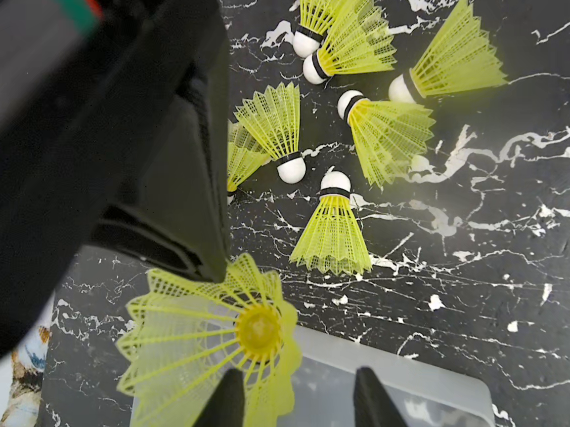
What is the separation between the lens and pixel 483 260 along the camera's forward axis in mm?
238

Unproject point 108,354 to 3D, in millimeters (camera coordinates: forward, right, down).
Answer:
(433, -219, 164)

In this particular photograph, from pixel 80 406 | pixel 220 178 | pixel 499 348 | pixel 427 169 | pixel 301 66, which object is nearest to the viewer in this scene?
pixel 220 178

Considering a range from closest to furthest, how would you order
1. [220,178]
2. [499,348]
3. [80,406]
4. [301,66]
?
[220,178] < [499,348] < [301,66] < [80,406]

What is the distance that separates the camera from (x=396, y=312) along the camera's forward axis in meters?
0.265

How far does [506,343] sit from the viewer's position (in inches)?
8.95

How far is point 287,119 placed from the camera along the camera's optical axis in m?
0.293

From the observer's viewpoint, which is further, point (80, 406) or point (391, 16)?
point (80, 406)

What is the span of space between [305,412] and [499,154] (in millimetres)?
254

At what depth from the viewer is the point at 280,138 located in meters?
0.302

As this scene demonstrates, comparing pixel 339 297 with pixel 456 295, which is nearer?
pixel 456 295

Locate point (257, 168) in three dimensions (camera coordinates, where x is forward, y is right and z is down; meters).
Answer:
(0.330, -0.027, -0.043)

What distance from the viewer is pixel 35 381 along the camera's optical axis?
0.522m

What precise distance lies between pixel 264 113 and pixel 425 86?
0.440 feet

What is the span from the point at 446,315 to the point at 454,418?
0.066m

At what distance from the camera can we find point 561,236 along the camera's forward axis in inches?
8.51

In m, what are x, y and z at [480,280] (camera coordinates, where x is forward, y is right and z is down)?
(0.238, 0.143, 0.046)

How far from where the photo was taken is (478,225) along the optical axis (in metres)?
0.241

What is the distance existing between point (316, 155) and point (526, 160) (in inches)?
6.58

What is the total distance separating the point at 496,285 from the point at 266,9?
1.104 feet

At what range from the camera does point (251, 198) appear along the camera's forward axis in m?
0.346

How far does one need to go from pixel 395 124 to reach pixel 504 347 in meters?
0.168

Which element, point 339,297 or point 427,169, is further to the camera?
point 339,297
